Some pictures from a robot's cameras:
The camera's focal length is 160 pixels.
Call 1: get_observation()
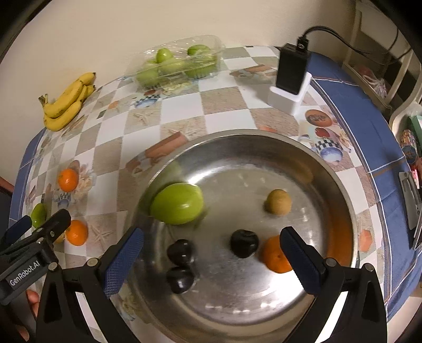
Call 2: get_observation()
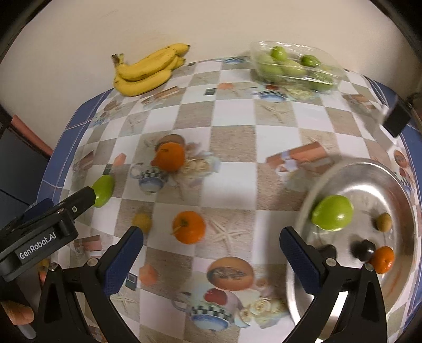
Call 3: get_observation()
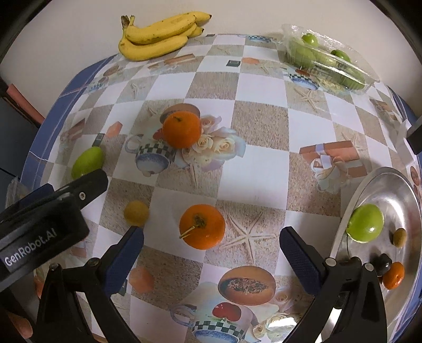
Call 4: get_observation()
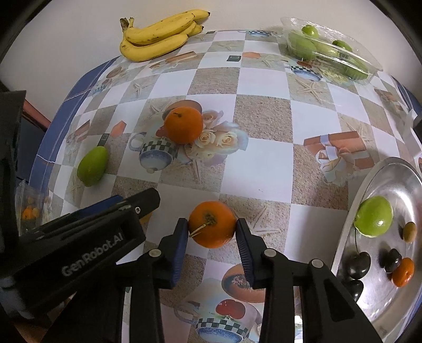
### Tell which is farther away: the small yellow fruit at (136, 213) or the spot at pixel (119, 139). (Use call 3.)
The spot at pixel (119, 139).

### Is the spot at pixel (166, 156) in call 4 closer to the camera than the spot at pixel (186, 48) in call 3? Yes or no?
Yes.

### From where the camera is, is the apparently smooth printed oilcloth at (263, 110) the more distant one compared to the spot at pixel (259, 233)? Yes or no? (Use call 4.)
Yes.

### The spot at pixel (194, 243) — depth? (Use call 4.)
13.7 cm.

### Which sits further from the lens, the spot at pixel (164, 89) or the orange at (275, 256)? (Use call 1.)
The spot at pixel (164, 89).

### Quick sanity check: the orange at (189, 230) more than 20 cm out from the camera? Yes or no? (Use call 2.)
No.

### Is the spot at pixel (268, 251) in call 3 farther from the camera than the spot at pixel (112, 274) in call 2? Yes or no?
Yes.

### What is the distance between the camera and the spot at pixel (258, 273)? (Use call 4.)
6.6 cm.

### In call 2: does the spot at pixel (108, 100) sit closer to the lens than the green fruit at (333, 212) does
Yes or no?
No.

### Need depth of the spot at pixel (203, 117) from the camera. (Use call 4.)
17.5 cm.

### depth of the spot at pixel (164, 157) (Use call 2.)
19.7 cm.

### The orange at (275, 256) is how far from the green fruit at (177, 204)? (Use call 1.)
9.7 cm.

